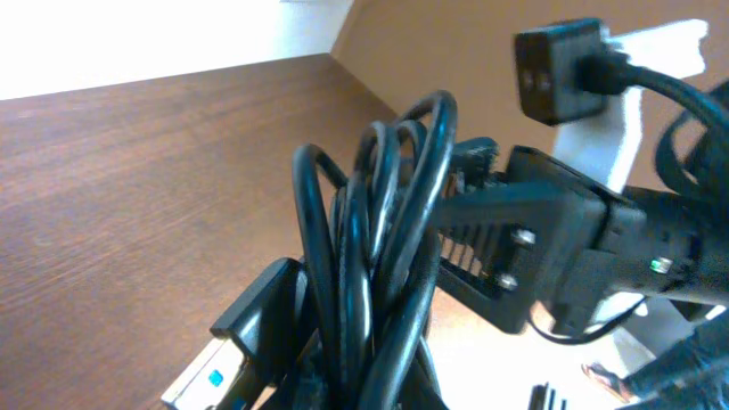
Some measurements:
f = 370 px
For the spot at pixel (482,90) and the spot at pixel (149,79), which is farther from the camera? the spot at pixel (482,90)
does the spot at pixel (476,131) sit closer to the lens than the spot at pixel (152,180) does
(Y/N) N
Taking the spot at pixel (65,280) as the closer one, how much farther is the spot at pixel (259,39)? 34.5 centimeters
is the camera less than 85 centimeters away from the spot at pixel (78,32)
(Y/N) Y
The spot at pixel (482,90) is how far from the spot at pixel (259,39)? 45.8 centimeters
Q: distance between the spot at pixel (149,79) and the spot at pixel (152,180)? 20.6 centimeters
